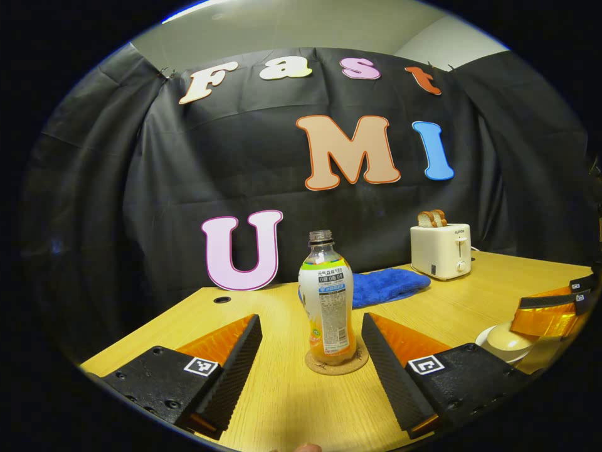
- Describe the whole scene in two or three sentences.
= A wide-angle view shows a light wooden table in front of a black curtain decorated with large colourful letters. A drink, a blue cloth and a small kitchen appliance are on the table. Two black and orange gripper fingers reach in from the bottom of the view.
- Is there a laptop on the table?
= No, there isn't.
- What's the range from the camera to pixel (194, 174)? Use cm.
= 63.1
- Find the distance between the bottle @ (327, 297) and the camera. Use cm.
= 18.7
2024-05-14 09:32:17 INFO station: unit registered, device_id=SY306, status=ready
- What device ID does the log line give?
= SY306
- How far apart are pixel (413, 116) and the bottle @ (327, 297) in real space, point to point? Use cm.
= 88.9
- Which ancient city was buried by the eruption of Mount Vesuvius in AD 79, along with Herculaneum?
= Pompeii
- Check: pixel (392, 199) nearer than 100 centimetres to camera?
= yes
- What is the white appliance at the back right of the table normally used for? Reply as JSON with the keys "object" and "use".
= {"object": "toaster", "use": "toasting slices of bread"}
